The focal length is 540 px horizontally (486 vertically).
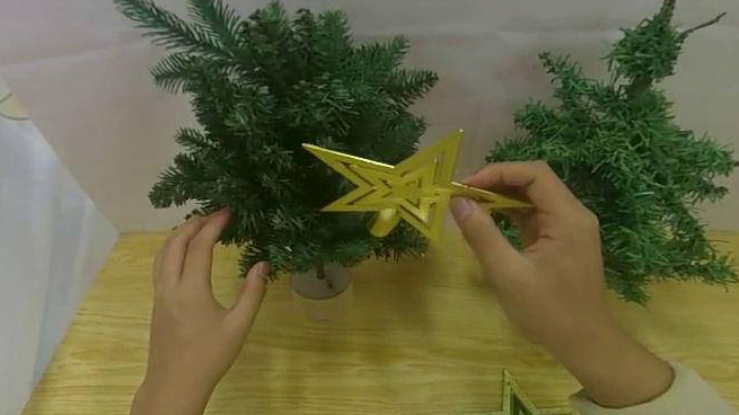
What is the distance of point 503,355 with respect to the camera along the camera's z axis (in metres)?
0.61

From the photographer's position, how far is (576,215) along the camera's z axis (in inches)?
12.24

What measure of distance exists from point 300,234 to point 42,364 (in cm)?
40.6

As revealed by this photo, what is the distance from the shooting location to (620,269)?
0.50 metres

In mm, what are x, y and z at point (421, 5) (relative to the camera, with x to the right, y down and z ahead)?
(47, -205, 494)

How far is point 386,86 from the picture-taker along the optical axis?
46.9 centimetres

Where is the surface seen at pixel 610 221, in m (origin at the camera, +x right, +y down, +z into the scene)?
(0.213, 0.013, 0.490)

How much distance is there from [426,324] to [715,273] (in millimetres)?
297

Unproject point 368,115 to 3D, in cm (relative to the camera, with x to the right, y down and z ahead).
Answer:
(-0.1, -8.0, 42.5)

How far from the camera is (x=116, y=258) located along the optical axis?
28.91 inches

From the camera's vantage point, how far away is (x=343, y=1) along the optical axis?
48.3 centimetres

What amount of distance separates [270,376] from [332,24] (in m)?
0.41

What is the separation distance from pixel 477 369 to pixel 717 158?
1.066 feet

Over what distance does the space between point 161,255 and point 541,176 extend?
0.927ft

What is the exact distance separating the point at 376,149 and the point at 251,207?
0.12 meters

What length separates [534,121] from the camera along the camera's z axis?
51.3 cm

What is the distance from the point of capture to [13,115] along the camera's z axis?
21.51 inches

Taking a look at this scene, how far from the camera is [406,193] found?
13.32 inches
